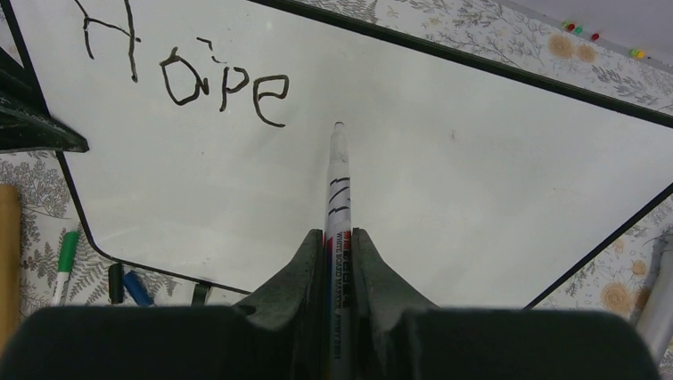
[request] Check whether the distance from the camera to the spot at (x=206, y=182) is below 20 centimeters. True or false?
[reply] False.
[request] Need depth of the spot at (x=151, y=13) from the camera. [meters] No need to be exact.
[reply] 0.21 meters, roughly.
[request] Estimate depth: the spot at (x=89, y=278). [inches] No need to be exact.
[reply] Roughly 16 inches.
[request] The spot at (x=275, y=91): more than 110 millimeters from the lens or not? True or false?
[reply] True.
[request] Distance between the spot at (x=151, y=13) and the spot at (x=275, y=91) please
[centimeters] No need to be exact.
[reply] My estimate is 8 centimeters.
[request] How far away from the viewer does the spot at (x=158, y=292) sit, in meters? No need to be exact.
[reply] Roughly 0.41 meters.
